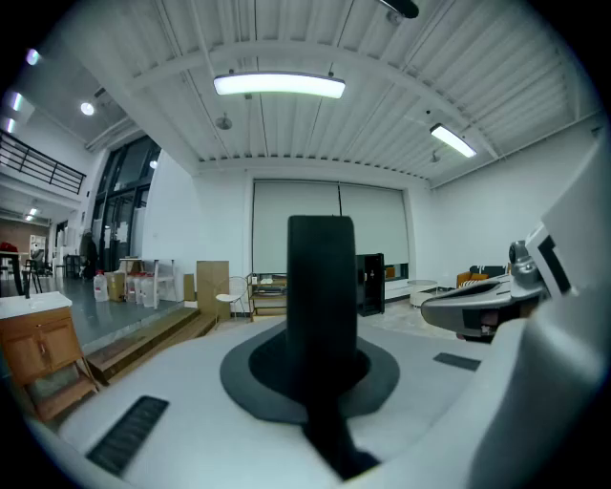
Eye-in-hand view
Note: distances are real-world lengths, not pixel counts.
the spot at pixel [279, 253] → the spot at pixel [361, 220] length: 1.9 meters.
the spot at pixel [302, 131] observed depth: 2.0 meters.
the spot at pixel [361, 220] camera distance: 3.1 meters.
